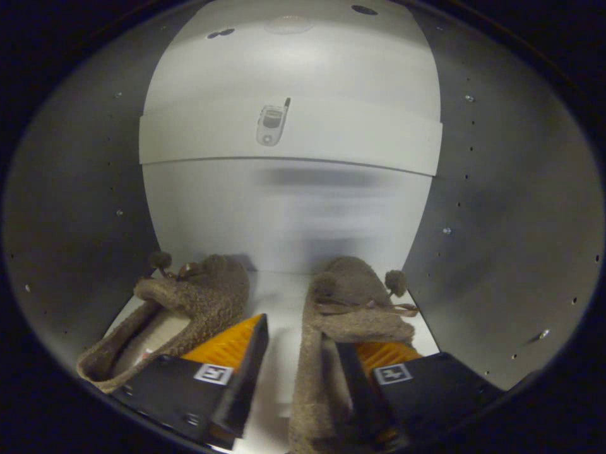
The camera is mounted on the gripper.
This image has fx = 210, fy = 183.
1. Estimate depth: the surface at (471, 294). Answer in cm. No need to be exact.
~12 cm.
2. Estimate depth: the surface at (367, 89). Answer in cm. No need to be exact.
~15 cm.
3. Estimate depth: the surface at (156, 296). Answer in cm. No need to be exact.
~10 cm.
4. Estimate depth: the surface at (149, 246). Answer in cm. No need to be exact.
~22 cm.
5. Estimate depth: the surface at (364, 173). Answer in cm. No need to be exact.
~19 cm.
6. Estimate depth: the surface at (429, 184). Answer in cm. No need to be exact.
~19 cm.
